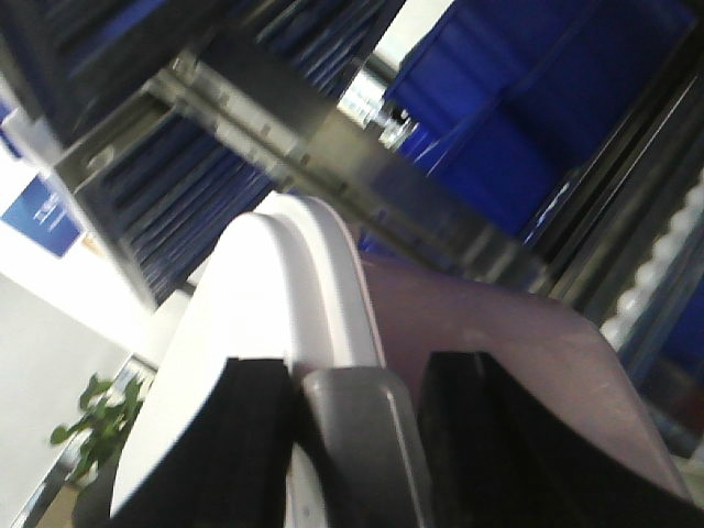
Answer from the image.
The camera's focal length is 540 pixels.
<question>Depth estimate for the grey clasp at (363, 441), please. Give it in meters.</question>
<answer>0.096 m</answer>
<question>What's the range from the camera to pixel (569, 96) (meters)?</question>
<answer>0.875 m</answer>
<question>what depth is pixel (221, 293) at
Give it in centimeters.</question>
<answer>18.8 cm</answer>
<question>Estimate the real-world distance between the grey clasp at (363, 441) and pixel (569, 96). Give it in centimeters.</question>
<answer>89.4 cm</answer>
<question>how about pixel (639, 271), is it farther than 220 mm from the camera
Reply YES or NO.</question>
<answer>YES</answer>
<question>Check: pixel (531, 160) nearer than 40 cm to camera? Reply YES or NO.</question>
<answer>NO</answer>
